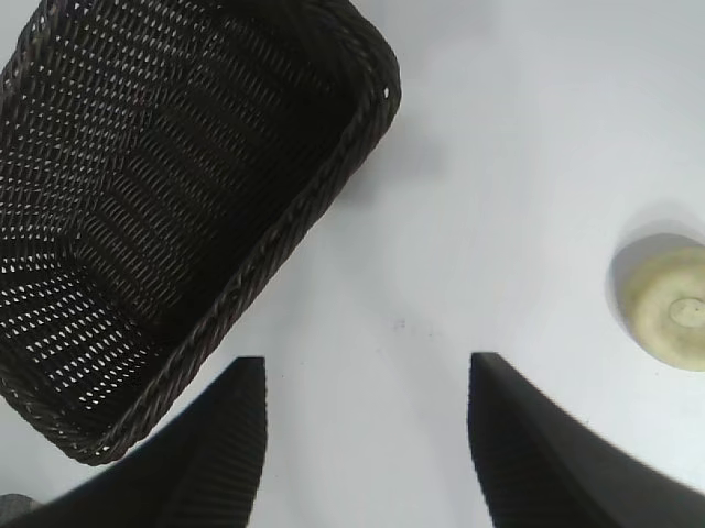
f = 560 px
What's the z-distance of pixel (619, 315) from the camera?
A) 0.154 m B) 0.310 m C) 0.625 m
B

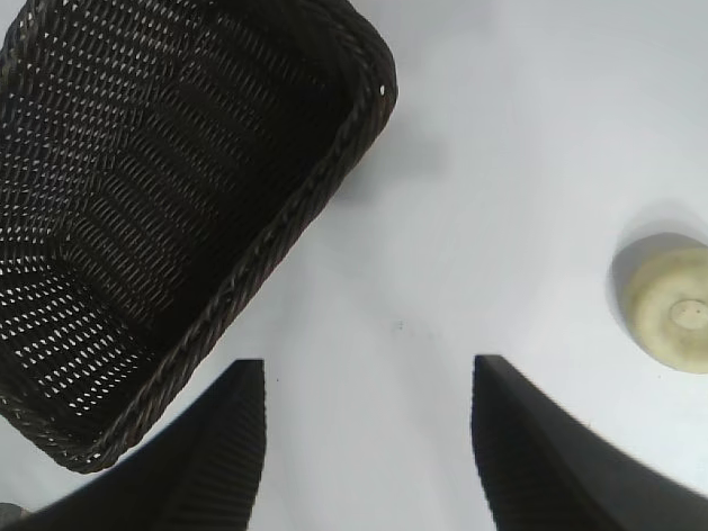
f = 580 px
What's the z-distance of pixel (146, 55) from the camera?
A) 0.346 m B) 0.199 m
A

